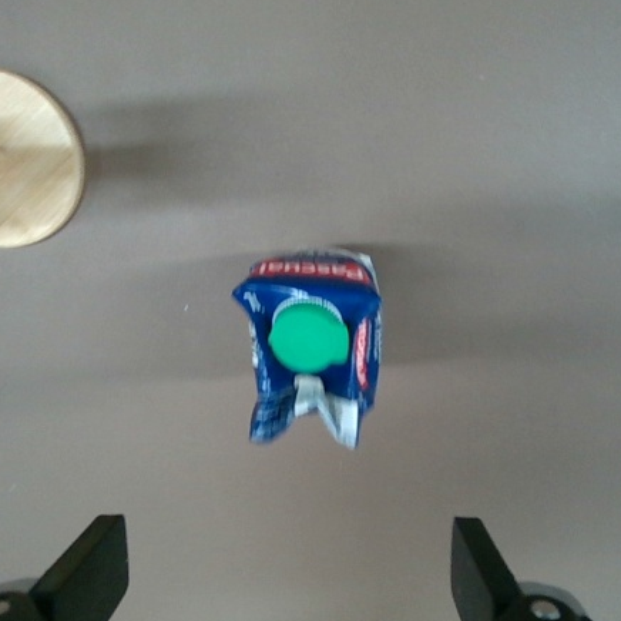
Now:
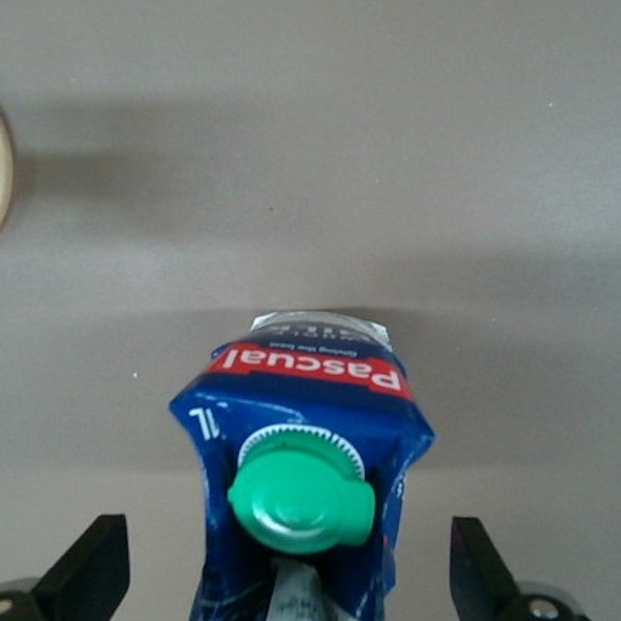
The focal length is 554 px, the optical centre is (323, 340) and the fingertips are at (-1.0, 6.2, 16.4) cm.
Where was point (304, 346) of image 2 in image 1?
[305, 260]
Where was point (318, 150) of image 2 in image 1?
[310, 127]
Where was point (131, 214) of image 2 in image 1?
[174, 187]
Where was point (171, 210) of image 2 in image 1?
[203, 181]
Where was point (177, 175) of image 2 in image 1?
[205, 155]
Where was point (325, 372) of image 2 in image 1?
[318, 273]
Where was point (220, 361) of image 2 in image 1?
[256, 270]
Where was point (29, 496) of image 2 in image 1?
[115, 404]
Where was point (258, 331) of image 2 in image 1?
[277, 257]
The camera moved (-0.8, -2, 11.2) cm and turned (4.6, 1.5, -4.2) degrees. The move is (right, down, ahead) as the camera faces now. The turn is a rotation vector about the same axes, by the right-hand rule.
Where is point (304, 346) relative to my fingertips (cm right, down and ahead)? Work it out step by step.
Match in image 1: (305, 260)
Lens distortion: small
Corrected for the turn = (305, 260) rotated by (-4.6, -1.5, 4.2) degrees = (295, 303)
Shift in y = 303 − 346 = -43 px
Pixels from centre = 303 − 340 = -37 px
Depth = (focal length × move down − pixels from centre × move ahead) ÷ shift = (554 × (-2) − (-37) × 11.2) ÷ (-43) = (-1108 − (-414.4)) ÷ (-43) = -693.6 ÷ (-43) = 16.1 cm
Right of the camera = (x − centre x) × depth ÷ focal length = (304 − 323) × 16.1 ÷ 554 = -0.6 cm
Down from the camera = (y − centre y) × depth ÷ focal length = (346 − 340) × 16.1 ÷ 554 = 0.2 cm
Offset = (right, down, depth) − fingertips = (-0.6, 0.2, 16.1) − (-1.0, 6.2, 16.4) = (0.4, -6.0, -0.3) cm
Between the fingers? no
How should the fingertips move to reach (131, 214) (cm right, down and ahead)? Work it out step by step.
Match in image 1: (174, 187)
Lens distortion: small
Corrected for the turn = (174, 187) rotated by (-4.6, -1.5, 4.2) degrees = (171, 222)
Shift in x = 171 − 131 = 40 px
Pixels from centre = 171 − 323 = -152 px
Depth = (focal length × move right − pixels from centre × move ahead) ÷ shift = (554 × (-0.8) − (-152) × 11.2) ÷ 40 = (-443.2 − (-1702.4)) ÷ 40 = 1259.2 ÷ 40 = 31.5 cm
Right of the camera = (x − centre x) × depth ÷ focal length = (131 − 323) × 31.5 ÷ 554 = -10.9 cm
Down from the camera = (y − centre y) × depth ÷ focal length = (214 − 340) × 31.5 ÷ 554 = -7.2 cm
Offset = (right, down, depth) − fingertips = (-10.9, -7.2, 31.5) − (-1.0, 6.2, 16.4) = (-9.9, -13.4, 15.1) cm
Between the fingers? no
